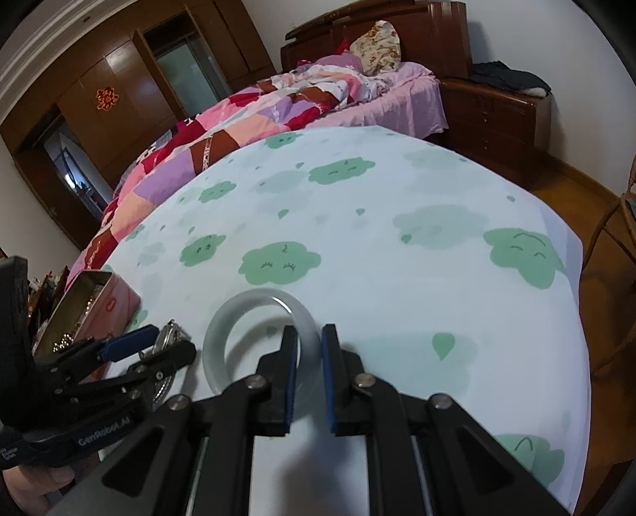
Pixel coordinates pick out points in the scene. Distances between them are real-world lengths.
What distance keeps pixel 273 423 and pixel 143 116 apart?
11.316 ft

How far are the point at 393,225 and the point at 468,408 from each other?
0.423 ft

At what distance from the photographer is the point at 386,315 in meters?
0.132

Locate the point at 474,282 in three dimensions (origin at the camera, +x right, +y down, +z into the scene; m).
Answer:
(0.086, 0.013, 0.119)

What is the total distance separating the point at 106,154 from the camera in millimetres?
2066

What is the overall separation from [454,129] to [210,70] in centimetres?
327.0

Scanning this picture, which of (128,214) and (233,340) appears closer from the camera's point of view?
(233,340)

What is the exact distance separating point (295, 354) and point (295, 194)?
0.605 ft

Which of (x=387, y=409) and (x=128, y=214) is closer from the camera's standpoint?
(x=387, y=409)

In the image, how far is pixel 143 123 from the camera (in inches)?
86.56

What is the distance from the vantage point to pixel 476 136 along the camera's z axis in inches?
38.23

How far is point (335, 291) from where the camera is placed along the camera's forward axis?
0.511ft

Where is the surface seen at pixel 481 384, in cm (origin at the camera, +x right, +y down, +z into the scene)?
(7.4, 5.5, 8.5)

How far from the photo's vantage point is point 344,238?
18.4 centimetres

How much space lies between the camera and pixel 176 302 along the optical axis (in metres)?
0.206

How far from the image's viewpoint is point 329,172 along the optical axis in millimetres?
254

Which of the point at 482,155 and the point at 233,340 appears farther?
the point at 482,155
